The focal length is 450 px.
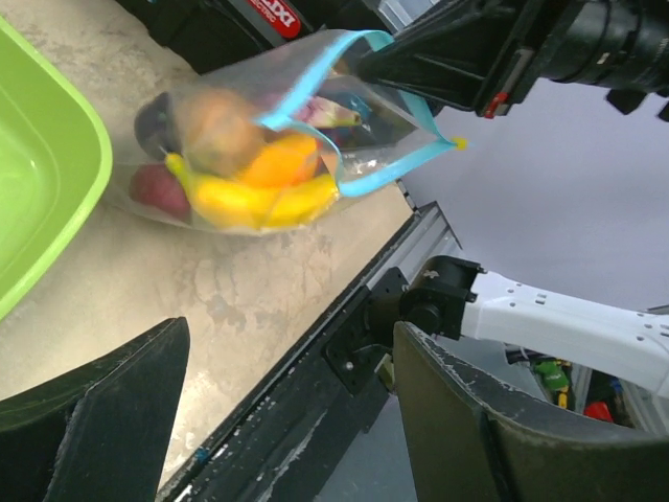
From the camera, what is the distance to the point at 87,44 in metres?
0.42

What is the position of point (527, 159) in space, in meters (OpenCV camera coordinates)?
(0.289, -0.137, 0.691)

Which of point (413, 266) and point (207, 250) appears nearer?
point (207, 250)

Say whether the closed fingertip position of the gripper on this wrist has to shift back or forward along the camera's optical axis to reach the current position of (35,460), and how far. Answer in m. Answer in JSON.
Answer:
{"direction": "back", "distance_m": 0.085}

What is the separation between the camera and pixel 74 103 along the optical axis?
31.9 cm

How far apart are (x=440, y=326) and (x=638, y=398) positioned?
1.00m

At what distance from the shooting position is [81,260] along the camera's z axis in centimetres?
36.5

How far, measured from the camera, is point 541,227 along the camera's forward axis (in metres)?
0.73

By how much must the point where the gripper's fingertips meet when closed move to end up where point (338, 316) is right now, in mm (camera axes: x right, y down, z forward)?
(19, 55, 407)

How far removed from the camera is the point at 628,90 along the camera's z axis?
0.32 meters

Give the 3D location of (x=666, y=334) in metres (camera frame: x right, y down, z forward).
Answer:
(0.300, 0.075, 0.419)

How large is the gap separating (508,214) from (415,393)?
0.69m

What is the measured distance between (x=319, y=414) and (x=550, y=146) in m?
0.50

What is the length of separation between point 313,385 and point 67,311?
0.26 metres

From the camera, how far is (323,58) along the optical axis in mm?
267

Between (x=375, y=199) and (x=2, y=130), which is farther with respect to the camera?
(x=375, y=199)

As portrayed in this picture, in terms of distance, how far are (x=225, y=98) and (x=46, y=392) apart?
0.25m

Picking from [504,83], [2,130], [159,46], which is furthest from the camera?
[159,46]

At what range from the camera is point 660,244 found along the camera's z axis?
658 millimetres

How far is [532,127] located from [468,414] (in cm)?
67.5

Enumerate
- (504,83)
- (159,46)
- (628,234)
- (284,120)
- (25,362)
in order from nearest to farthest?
1. (284,120)
2. (504,83)
3. (25,362)
4. (159,46)
5. (628,234)

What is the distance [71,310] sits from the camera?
13.77 inches

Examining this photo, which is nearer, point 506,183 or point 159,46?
point 159,46

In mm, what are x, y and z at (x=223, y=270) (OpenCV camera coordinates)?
(-116, 20, 462)

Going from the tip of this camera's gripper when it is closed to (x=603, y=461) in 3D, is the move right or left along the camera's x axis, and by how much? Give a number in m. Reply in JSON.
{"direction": "right", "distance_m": 0.041}

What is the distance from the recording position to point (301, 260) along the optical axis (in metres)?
0.54

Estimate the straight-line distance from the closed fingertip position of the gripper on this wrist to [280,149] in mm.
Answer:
170
